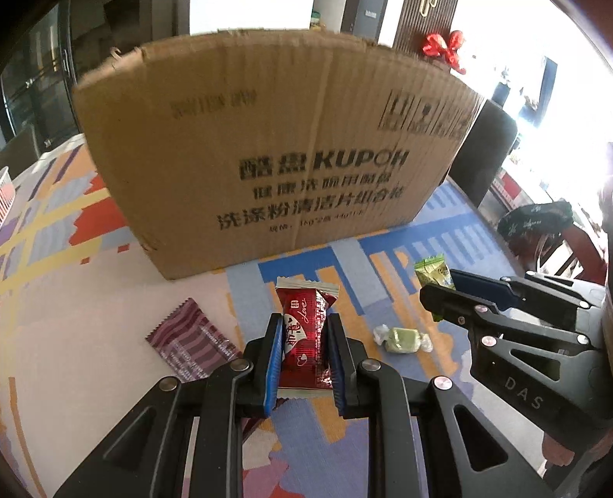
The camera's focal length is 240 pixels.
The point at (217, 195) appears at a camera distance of 4.5 in.
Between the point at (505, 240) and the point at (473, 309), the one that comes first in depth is the point at (473, 309).
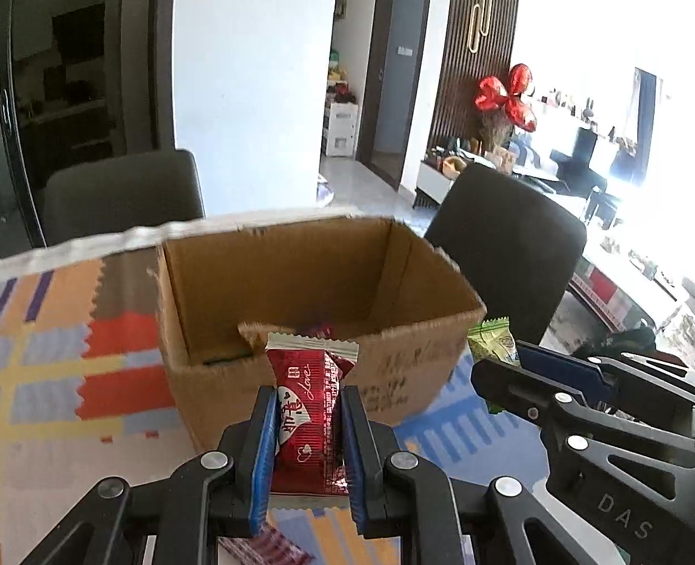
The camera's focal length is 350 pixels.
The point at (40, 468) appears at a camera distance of 7.8 in.
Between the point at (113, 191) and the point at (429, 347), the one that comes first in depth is the point at (429, 347).
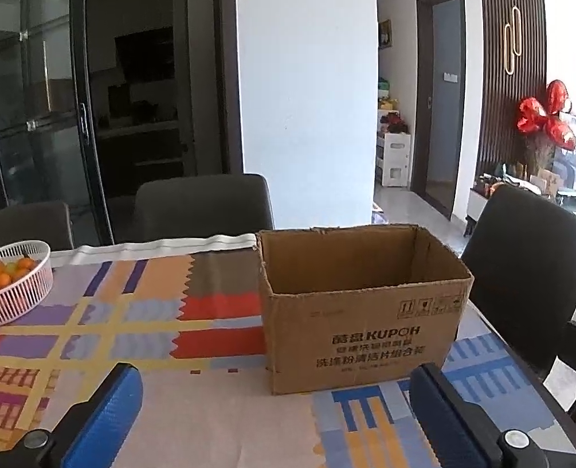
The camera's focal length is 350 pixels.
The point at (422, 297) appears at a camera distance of 13.8 in.
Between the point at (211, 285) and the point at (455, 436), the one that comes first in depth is the point at (455, 436).
